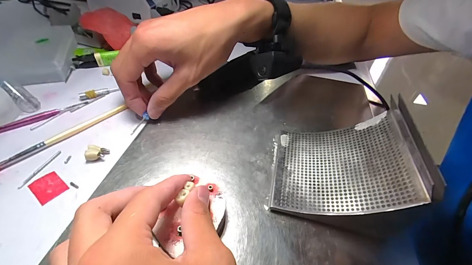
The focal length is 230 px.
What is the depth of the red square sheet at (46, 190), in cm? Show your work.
Endpoints: (34, 195), (61, 178)
Real size: about 2.7 cm
Size in pixels = sqrt((61 - 34)^2 + (195 - 178)^2) = 32 px
Distance from the camera = focal length * real size / size in pixels = 230 * 2.7 / 32 = 19.4 cm
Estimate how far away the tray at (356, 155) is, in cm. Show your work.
Endpoints: (268, 206), (431, 155)
Real size: about 15.0 cm
Size in pixels = sqrt((431 - 268)^2 + (206 - 155)^2) = 171 px
Distance from the camera = focal length * real size / size in pixels = 230 * 15.0 / 171 = 20.2 cm
